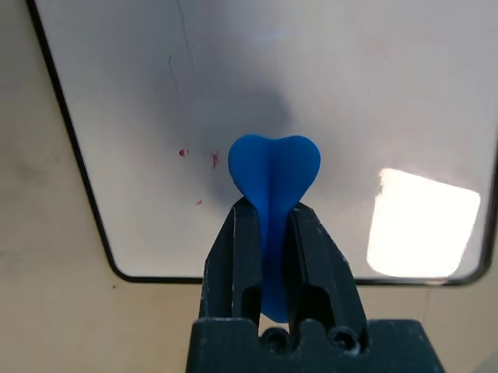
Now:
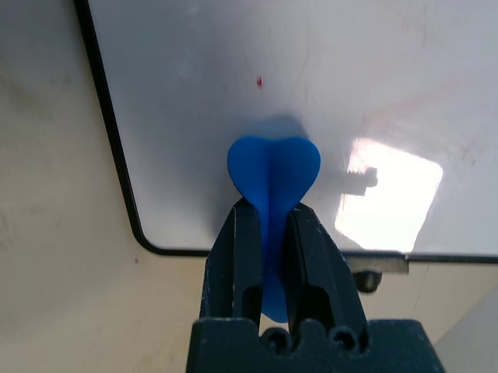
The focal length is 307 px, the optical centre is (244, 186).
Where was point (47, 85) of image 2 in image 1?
[29, 143]
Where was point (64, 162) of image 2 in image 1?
[43, 198]
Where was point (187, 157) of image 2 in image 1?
[136, 191]
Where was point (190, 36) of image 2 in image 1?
[127, 103]
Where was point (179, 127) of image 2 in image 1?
[127, 168]
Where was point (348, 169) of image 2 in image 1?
hidden
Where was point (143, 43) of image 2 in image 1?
[96, 109]
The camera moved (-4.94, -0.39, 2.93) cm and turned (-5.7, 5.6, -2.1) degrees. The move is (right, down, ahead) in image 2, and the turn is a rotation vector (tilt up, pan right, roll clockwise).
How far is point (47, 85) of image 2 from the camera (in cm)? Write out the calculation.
In image 1: (29, 143)
Lens distortion: small
Corrected for the turn = (29, 143) rotated by (5.7, -5.6, 2.1) degrees = (-22, 97)
Disparity in x = -22 - 47 = -69 px
Pixels from centre = -22 - 244 = -266 px
Depth = (focal length * move right - pixels from centre * move ahead) / disparity = (307 * (-4.94) - (-266) * 2.93) / (-69) = (-1516.58 - (-779.38)) / (-69) = -737.2 / (-69) = 10.7 cm
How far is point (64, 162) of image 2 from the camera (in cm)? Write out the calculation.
In image 1: (43, 198)
Lens distortion: small
Corrected for the turn = (43, 198) rotated by (5.7, -5.6, 2.1) degrees = (-3, 159)
Disparity in x = -3 - 64 = -67 px
Pixels from centre = -3 - 244 = -247 px
Depth = (focal length * move right - pixels from centre * move ahead) / disparity = (307 * (-4.94) - (-247) * 2.93) / (-67) = (-1516.58 - (-723.71)) / (-67) = -792.87 / (-67) = 11.8 cm
